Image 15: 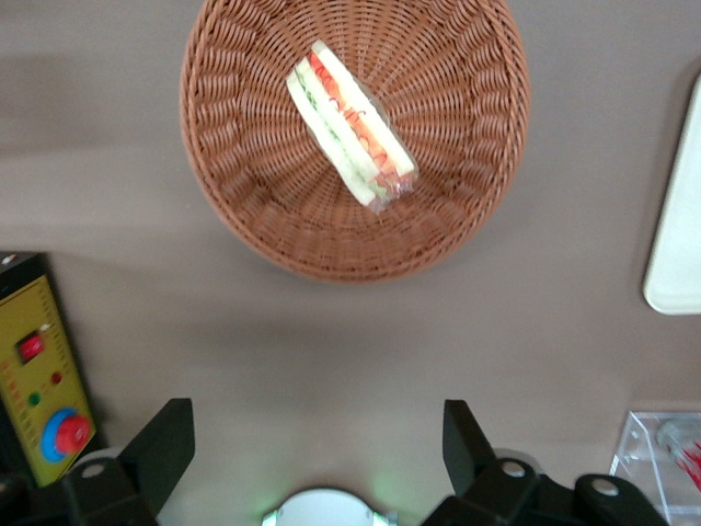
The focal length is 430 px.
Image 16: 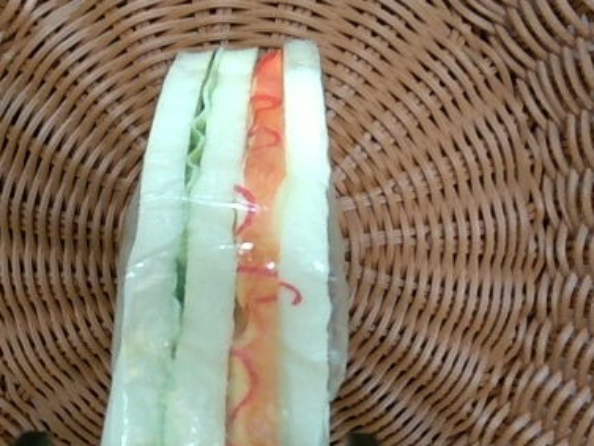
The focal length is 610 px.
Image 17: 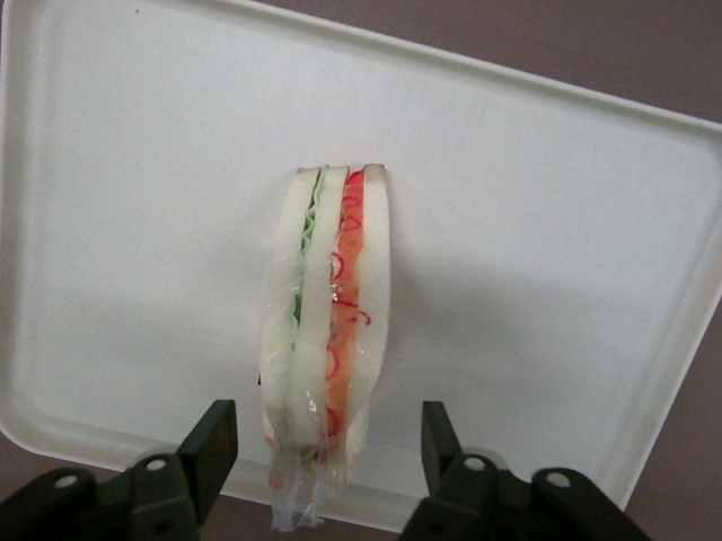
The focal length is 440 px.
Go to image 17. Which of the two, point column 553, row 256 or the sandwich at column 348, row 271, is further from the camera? point column 553, row 256
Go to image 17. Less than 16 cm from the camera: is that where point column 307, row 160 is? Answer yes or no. no
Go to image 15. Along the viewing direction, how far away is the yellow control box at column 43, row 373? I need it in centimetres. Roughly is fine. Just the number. 47
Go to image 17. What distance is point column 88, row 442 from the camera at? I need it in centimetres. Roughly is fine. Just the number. 27
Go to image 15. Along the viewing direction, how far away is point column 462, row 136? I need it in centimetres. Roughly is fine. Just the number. 40
